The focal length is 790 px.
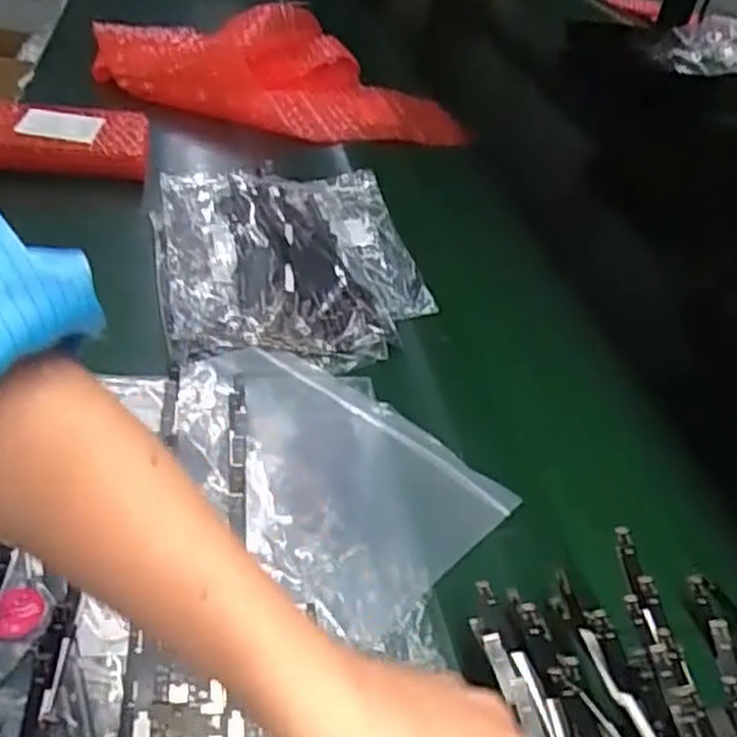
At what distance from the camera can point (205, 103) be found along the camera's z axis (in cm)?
86.6

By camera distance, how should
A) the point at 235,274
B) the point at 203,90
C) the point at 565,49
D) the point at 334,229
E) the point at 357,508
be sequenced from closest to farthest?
the point at 357,508 → the point at 235,274 → the point at 334,229 → the point at 203,90 → the point at 565,49

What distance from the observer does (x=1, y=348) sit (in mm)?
184

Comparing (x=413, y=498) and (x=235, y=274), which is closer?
(x=413, y=498)

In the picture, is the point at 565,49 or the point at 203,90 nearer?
the point at 203,90

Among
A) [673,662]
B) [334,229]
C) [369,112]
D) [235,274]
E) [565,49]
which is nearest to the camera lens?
[673,662]

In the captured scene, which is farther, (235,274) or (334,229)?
(334,229)

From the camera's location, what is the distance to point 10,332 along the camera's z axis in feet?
0.61

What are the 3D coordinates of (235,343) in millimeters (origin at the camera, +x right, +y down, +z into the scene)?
(-88, -17, 515)

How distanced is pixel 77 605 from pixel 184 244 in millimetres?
345

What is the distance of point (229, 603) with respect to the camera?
204 mm

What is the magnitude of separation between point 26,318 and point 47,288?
0.035ft

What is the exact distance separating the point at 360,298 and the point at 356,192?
0.640 feet

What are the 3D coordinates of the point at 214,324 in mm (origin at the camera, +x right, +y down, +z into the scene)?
(-105, -30, 528)

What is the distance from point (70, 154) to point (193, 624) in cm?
62.6

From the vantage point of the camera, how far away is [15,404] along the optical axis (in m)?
0.20

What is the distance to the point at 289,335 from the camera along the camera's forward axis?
1.744ft

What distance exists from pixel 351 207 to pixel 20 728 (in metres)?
0.54

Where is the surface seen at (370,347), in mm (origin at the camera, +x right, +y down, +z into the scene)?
(0, -15, 535)

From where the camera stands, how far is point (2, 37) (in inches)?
90.13

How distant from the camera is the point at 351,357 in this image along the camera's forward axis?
528 millimetres

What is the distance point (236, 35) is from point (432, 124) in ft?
0.86

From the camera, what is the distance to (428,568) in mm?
384
